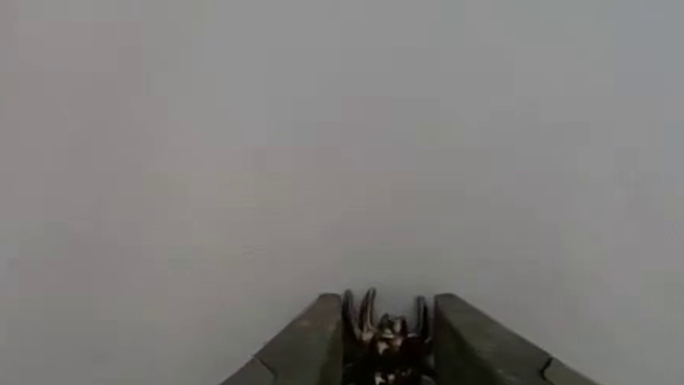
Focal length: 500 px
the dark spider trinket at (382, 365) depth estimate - 10 cm.
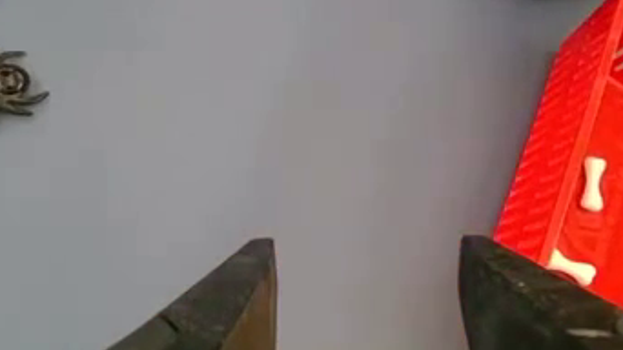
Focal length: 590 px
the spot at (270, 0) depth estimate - 25 cm.
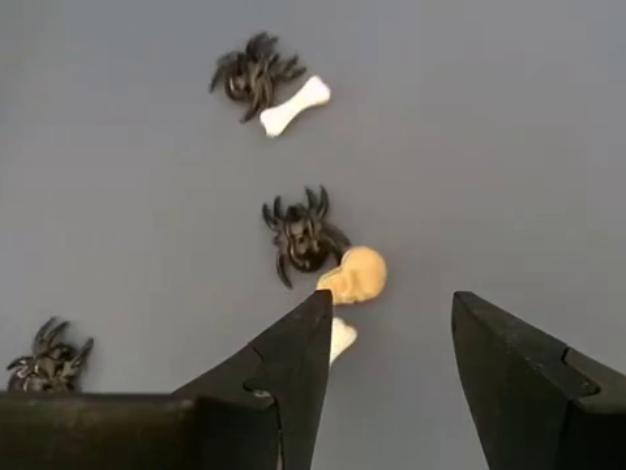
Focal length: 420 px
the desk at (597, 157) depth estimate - 13 cm.
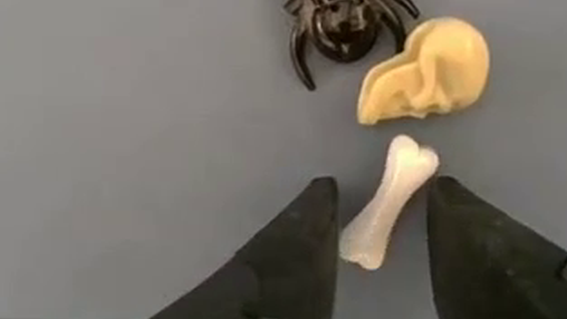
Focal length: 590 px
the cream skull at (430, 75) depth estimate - 10 cm.
